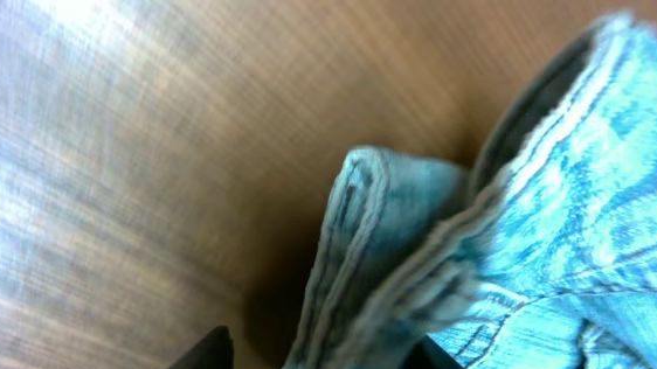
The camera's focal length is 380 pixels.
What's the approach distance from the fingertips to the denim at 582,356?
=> Still 0.022 meters.
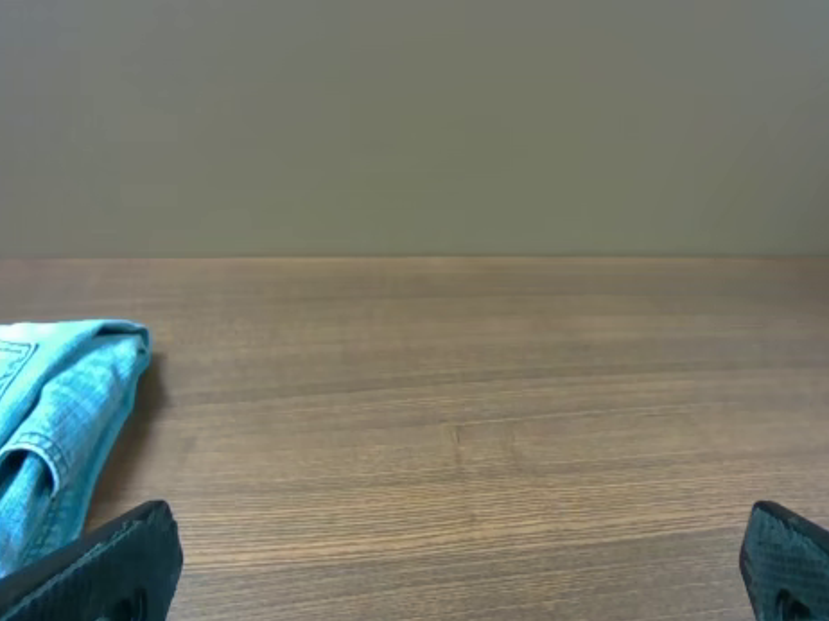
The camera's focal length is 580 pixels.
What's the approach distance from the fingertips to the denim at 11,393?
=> Still 0.195 meters.
